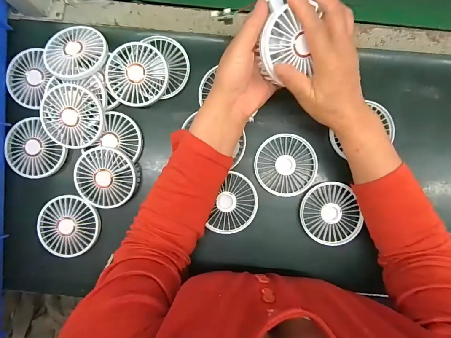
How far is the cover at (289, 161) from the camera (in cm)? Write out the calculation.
Edge pixels: (253, 165), (317, 165)
True size ~ 9.5 cm
Apparent size = 317 - 253 = 64 px
Focal length ~ 300 px
Distance = focal length * true size / apparent size = 300 * 9.5 / 64 = 44.5 cm
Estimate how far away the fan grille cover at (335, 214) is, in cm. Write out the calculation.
Edge pixels: (331, 181), (331, 246)
True size ~ 9.4 cm
Apparent size = 246 - 181 = 65 px
Distance = focal length * true size / apparent size = 300 * 9.4 / 65 = 43.4 cm
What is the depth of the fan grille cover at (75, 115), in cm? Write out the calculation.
Edge pixels: (71, 83), (71, 148)
True size ~ 9.2 cm
Apparent size = 148 - 83 = 65 px
Distance = focal length * true size / apparent size = 300 * 9.2 / 65 = 42.5 cm
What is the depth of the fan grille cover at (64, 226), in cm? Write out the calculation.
Edge pixels: (36, 226), (100, 226)
True size ~ 9.5 cm
Apparent size = 100 - 36 = 64 px
Distance = focal length * true size / apparent size = 300 * 9.5 / 64 = 44.5 cm
